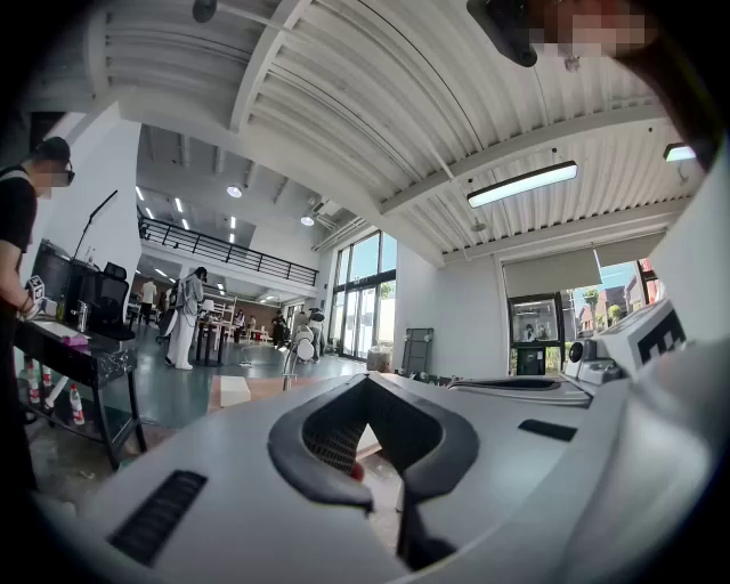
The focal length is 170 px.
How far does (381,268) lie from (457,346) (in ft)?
10.793

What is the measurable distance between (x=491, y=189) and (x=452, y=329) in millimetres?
2557

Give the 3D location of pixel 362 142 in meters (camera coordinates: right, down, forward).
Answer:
(-0.023, -1.499, 1.402)

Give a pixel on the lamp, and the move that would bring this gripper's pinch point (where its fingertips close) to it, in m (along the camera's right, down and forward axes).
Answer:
[300, 343], offset (-0.203, 0.105, 0.389)

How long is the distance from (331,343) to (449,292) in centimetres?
482.2

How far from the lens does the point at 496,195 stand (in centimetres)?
139.3

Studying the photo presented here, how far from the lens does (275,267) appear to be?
21.873 feet

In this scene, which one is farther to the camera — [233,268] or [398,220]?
[233,268]

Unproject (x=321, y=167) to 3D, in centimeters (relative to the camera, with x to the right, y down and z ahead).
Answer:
(-47.2, -136.5, 161.4)

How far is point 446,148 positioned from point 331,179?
1259 millimetres

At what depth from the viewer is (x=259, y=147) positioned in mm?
1207

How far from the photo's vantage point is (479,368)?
2.582 m

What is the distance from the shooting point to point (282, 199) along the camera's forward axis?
639.7cm

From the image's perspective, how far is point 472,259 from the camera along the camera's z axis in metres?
3.149

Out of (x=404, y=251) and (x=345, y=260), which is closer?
(x=404, y=251)

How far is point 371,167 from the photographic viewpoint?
170.7 cm

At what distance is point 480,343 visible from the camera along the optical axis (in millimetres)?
2700

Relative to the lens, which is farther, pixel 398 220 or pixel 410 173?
pixel 398 220
